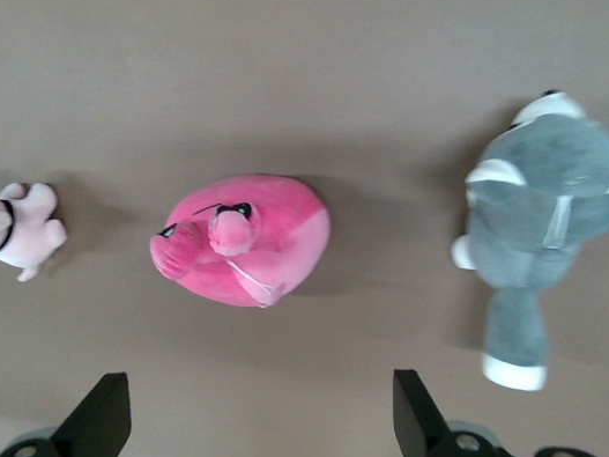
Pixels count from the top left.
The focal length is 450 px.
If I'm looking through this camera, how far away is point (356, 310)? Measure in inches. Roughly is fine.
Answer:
23
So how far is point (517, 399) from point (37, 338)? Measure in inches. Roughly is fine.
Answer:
28
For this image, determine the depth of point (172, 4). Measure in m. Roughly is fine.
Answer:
0.53
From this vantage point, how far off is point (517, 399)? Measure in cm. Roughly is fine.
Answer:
56
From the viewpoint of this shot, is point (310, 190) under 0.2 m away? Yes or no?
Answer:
no
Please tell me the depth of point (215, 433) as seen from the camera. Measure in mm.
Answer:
683
